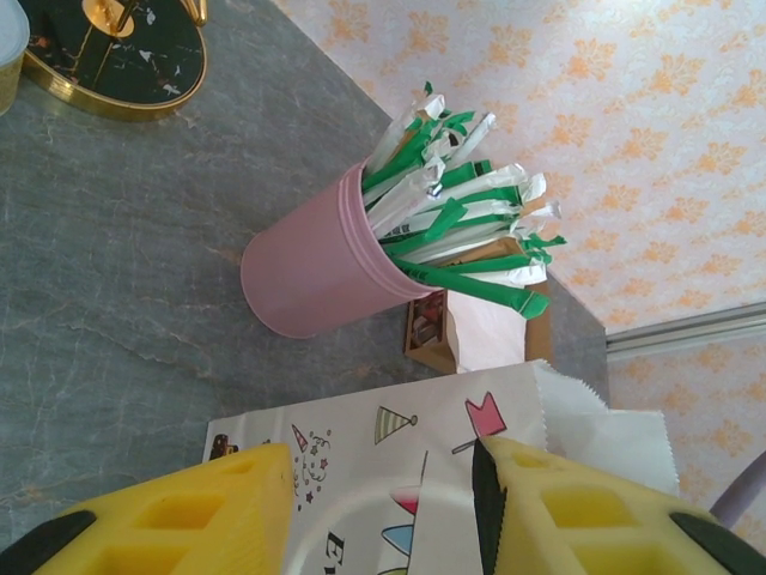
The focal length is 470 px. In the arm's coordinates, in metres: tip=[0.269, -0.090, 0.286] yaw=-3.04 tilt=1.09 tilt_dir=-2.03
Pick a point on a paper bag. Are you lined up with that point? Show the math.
Paper bag: pixel (347, 425)
Where the gripper would land if lowered vertically: (54, 479)
Offset right in the picture: about 0.083 m
Offset up in the picture: about 0.023 m
Picture right, in the arm's axes = (cos(yaw), sin(yaw)) = (cos(-3.04), sin(-3.04)) = (-0.995, -0.101)
Picture up, in the arm's axes = (-sin(yaw), cos(yaw)) = (0.101, -0.995)
Move = offset right * picture right + offset up * picture up = 0.083 * (-0.995, -0.101) + 0.023 * (0.101, -0.995) = (-0.080, -0.031) m
Target = tip + move = (0.269, -0.090) + (-0.080, -0.031) = (0.189, -0.121) m
Distance to move = sqrt((-0.080)^2 + (-0.031)^2) = 0.086 m
Lined up (within 0.02 m)? 0.086 >= 0.02, so no
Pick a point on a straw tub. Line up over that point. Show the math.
Straw tub: pixel (317, 270)
Where the gripper would land if lowered vertically: (54, 479)
Offset right in the picture: about 0.111 m
Offset up in the picture: about 0.138 m
Picture right, in the arm's axes = (cos(yaw), sin(yaw)) = (cos(-3.04), sin(-3.04)) = (-0.995, -0.101)
Picture up, in the arm's axes = (-sin(yaw), cos(yaw)) = (0.101, -0.995)
Move = offset right * picture right + offset up * picture up = 0.111 * (-0.995, -0.101) + 0.138 * (0.101, -0.995) = (-0.097, -0.149) m
Target = tip + move = (0.269, -0.090) + (-0.097, -0.149) = (0.172, -0.239) m
Distance to move = sqrt((-0.097)^2 + (-0.149)^2) = 0.178 m
Lined up before moving (within 0.02 m)? 0.178 >= 0.02, so no
